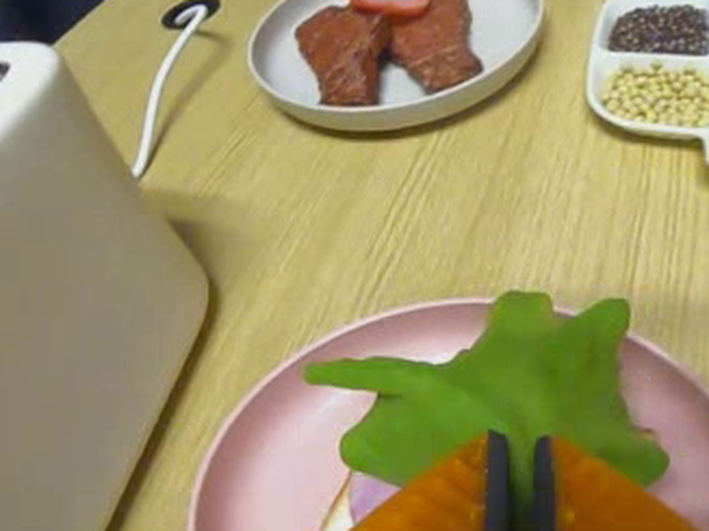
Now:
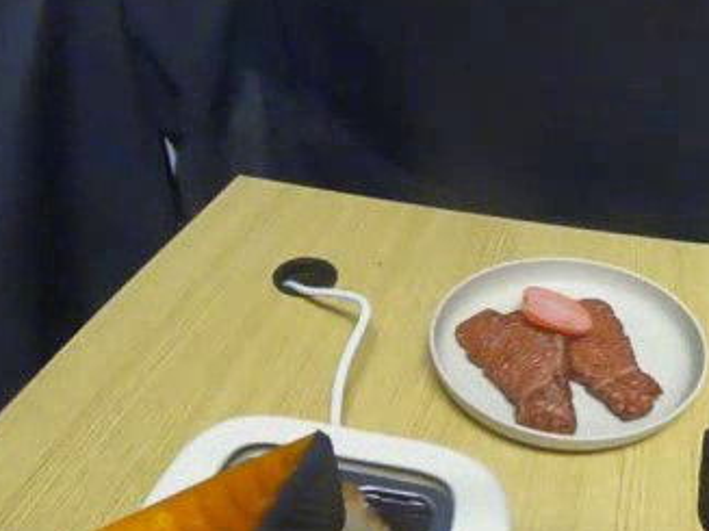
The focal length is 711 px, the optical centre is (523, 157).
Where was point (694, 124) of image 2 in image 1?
out of view
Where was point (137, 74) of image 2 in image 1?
out of view
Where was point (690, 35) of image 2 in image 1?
out of view
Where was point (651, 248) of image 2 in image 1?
out of view
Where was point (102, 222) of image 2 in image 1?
hidden
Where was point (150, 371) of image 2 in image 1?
hidden
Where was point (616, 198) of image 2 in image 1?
out of view
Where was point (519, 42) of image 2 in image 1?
out of view
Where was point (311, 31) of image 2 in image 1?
out of view
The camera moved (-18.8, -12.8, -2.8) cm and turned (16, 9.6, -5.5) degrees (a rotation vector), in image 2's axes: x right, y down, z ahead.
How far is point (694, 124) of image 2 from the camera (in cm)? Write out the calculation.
Same point in image 1: out of view, so can't triangulate
Depth: about 71.8 cm
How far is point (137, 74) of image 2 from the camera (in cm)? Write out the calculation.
Same point in image 1: out of view, so can't triangulate
Depth: about 76.8 cm
